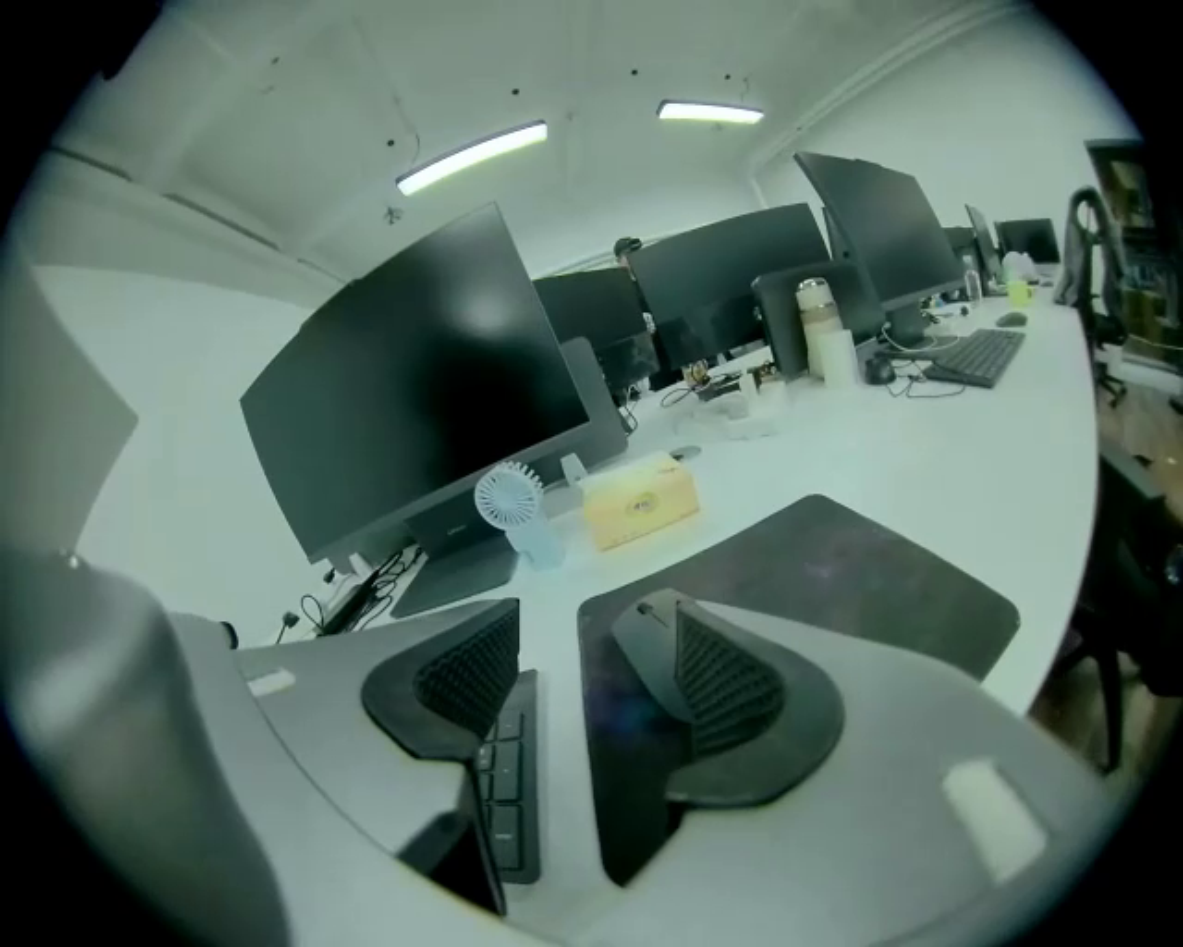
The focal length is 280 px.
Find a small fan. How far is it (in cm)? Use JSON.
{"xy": [507, 494], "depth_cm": 28.4}
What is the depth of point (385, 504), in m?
0.33
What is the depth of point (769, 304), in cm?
50.0
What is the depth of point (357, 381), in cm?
28.7
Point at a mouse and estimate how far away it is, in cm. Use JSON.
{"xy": [647, 626], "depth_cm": 16.5}
